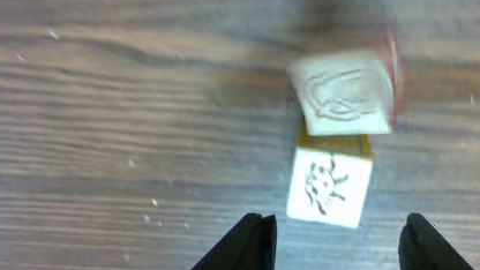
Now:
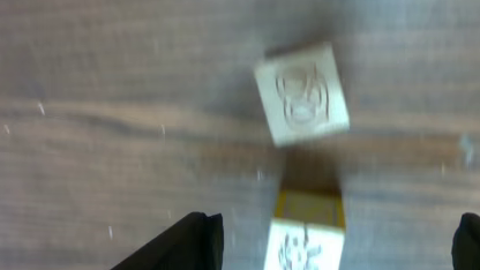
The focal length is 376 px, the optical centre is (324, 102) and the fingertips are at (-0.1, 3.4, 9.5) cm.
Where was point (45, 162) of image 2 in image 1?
[61, 89]
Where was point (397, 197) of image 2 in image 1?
[424, 129]
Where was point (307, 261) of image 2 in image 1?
[333, 188]
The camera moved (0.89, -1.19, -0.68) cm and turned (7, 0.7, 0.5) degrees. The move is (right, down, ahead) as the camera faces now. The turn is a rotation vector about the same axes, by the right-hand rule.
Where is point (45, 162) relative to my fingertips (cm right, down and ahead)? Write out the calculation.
Match in image 1: (61, 89)
Lens distortion: small
Corrected for the turn = (61, 89) rotated by (-7, -0.7, -0.5) degrees = (53, 137)
Disparity in y = 137 − 162 = -25 px
Pixels from centre = 137 − 102 = 35 px
Depth = (focal length × move down − pixels from centre × move ahead) / disparity = (376 × (-1.19) − 35 × (-0.68)) / (-25) = (-447.44 − (-23.8)) / (-25) = -423.64 / (-25) = 16.9 cm
Right of the camera ≈ -12.7 cm
Down from the camera ≈ 2.7 cm
From the fingertips = (right, down, depth) − fingertips = (-12.7, 2.7, 16.9) − (-0.1, 3.4, 9.5) = (-12.6, -0.7, 7.4) cm
Would the fingertips close on that exact spot? no
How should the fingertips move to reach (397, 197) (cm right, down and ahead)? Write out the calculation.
Match in image 1: (424, 129)
Lens distortion: small
Corrected for the turn = (424, 129) rotated by (-7, -0.7, -0.5) degrees = (421, 175)
Disparity in x = 421 − 397 = 24 px
Pixels from centre = 421 − 324 = 97 px
Depth = (focal length × move right − pixels from centre × move ahead) / disparity = (376 × 0.89 − 97 × (-0.68)) / 24 = (334.64 − (-65.96)) / 24 = 400.6 / 24 = 16.7 cm
Right of the camera = (x − centre x) × depth / focal length = (397 − 324) × 16.7 / 376 = 3.2 cm
Down from the camera = (y − centre y) × depth / focal length = (197 − 102) × 16.7 / 376 = 4.2 cm
From the fingertips = (right, down, depth) − fingertips = (3.2, 4.2, 16.7) − (-0.1, 3.4, 9.5) = (3.3, 0.8, 7.2) cm
Would the fingertips close on that exact spot? no
